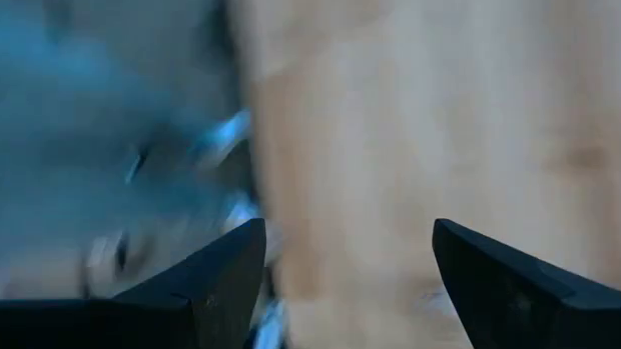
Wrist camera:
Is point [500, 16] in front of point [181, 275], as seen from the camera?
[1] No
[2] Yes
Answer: 1
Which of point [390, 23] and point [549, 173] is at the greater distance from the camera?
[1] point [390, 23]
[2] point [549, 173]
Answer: 1
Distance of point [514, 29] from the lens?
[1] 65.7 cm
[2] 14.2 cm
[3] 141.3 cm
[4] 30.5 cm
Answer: 4
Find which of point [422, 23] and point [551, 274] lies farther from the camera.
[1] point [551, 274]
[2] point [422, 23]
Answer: 2
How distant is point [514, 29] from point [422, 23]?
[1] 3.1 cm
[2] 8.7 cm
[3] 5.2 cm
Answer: 2
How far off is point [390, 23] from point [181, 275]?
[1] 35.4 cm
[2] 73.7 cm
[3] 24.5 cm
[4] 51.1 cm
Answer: 1
